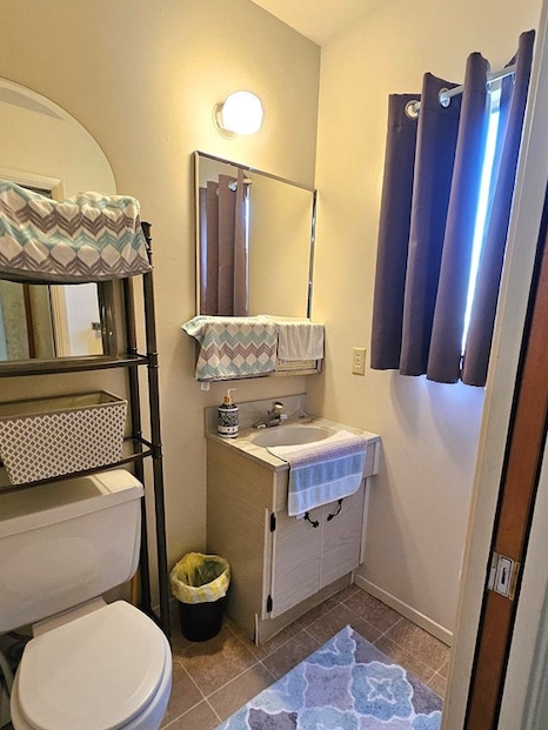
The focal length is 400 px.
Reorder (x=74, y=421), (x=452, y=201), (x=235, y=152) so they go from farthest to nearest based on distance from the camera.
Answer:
(x=235, y=152) > (x=452, y=201) > (x=74, y=421)

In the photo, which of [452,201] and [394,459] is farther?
[394,459]

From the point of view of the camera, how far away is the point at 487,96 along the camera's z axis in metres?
1.37

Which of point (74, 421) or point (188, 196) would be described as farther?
point (188, 196)

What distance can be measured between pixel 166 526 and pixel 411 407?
1.19 m

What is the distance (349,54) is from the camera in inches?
72.7

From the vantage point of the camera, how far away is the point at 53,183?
1.35m

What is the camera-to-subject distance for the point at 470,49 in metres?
1.50

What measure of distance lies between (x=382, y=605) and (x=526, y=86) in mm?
2052

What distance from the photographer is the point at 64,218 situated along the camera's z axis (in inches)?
45.0

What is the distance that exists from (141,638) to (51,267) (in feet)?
3.52

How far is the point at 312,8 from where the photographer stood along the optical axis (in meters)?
1.74

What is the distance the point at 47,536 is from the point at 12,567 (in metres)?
0.11

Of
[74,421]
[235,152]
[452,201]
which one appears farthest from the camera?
[235,152]

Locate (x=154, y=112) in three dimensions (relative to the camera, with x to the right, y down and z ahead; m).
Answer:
(-0.43, -0.90, 1.54)

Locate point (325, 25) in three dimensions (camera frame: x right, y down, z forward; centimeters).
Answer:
(22, -142, 183)

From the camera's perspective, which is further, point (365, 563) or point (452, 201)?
point (365, 563)

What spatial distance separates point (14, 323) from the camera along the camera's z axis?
127 cm

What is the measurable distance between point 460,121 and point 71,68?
127cm

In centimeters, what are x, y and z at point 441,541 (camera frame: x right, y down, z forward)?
(70, 75, 162)

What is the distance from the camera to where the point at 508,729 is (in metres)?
0.57

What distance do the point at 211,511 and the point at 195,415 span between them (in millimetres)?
464

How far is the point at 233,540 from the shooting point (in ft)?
5.51
